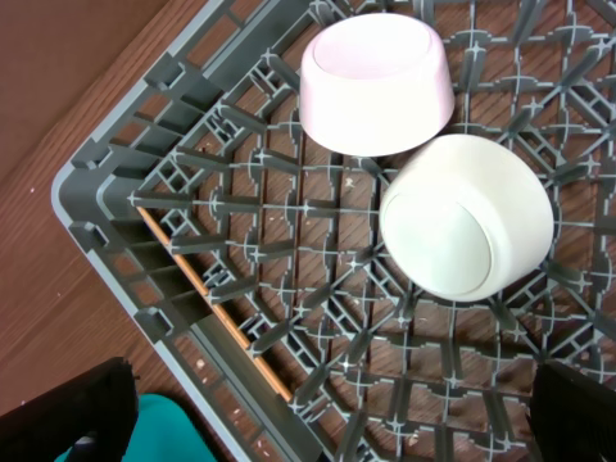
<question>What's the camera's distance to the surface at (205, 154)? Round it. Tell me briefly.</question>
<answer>Measured from the camera, the surface at (205, 154) is 16 inches away.</answer>
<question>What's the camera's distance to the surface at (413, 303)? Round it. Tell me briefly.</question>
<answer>Measured from the camera, the surface at (413, 303) is 14 inches away.</answer>
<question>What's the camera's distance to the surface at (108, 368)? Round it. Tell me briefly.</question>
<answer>Measured from the camera, the surface at (108, 368) is 3 inches away.</answer>
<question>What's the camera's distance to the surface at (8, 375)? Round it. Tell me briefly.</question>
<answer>Measured from the camera, the surface at (8, 375) is 21 inches away.</answer>
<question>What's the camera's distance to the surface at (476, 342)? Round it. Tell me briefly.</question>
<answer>Measured from the camera, the surface at (476, 342) is 14 inches away.</answer>
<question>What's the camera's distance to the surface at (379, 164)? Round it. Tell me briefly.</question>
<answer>Measured from the camera, the surface at (379, 164) is 15 inches away.</answer>
